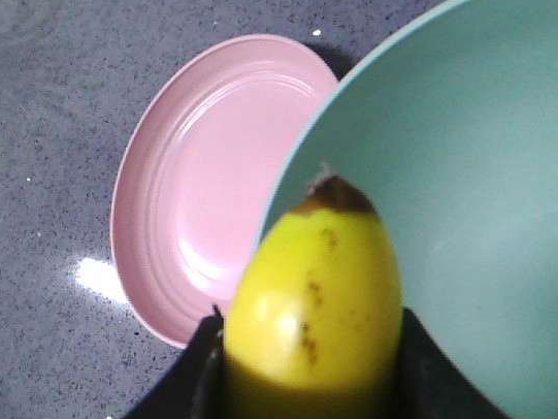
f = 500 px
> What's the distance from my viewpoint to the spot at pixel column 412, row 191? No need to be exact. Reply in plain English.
That's 9 inches.
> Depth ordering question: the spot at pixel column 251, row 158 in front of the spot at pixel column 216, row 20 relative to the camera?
Yes.
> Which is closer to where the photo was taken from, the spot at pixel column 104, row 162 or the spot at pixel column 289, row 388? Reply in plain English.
The spot at pixel column 289, row 388 sits closer.
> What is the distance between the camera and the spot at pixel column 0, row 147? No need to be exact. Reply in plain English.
Maybe 22 inches.
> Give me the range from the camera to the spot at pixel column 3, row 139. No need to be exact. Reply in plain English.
I'd say 22 inches.
